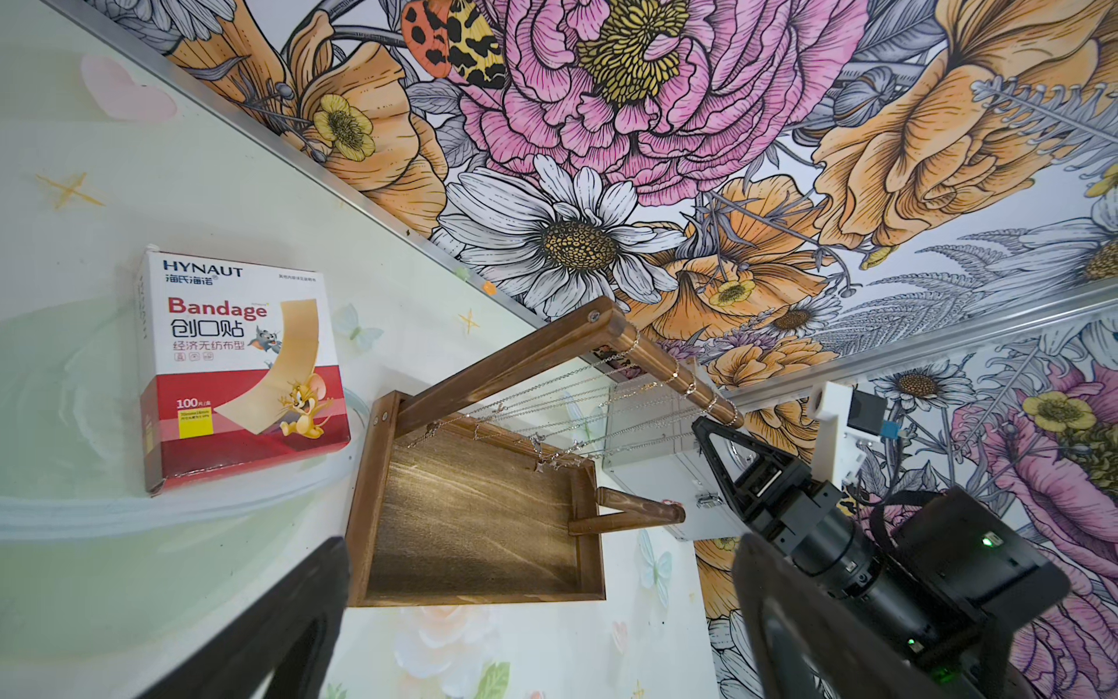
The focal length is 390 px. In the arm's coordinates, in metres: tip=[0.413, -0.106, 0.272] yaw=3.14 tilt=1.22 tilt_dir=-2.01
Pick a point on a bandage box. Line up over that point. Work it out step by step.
Bandage box: at (242, 403)
Going straight down, the gripper lands at: (226, 580)
Offset right in the picture ~ -0.033 m (measured in the arm's xy plane; from this camera angle, the point appears right of the landing spot)
Offset up in the picture ~ 0.090 m
Picture right, in the arm's axes = (cos(yaw), sin(yaw)) = (cos(3.14), sin(3.14)) = (-1.000, 0.002)
Picture up, in the arm's axes = (-sin(yaw), cos(yaw)) = (-0.002, -1.000)
Move = offset right * picture right + offset up * picture up = -0.033 * (-1.000, 0.002) + 0.090 * (-0.002, -1.000) = (0.033, -0.090) m
New position = tip + move = (0.413, -0.106) + (0.033, -0.090) = (0.446, -0.196) m
Distance to move = sqrt(0.033**2 + (-0.090)**2) = 0.096 m
Already lined up (within 0.02 m)? 0.096 >= 0.02, so no
